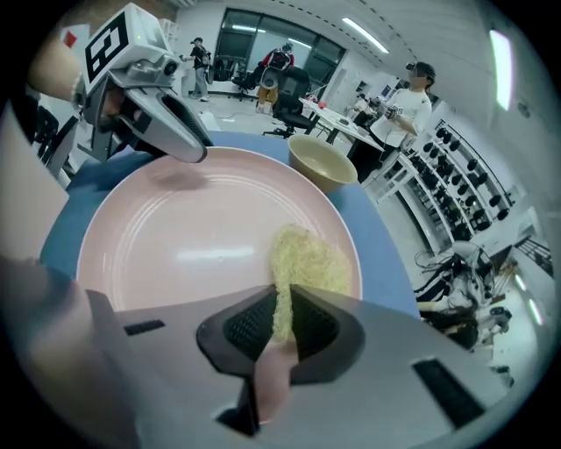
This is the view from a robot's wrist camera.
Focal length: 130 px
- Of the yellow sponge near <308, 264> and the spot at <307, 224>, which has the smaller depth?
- The yellow sponge near <308, 264>
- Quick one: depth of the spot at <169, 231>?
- ~10.4 centimetres
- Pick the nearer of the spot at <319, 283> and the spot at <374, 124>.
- The spot at <319, 283>
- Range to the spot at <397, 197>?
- ~233.0 centimetres
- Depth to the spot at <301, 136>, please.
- ~19.1 centimetres
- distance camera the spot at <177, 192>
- ~12.2 centimetres
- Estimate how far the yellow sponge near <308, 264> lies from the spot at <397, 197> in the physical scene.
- ~332.4 centimetres
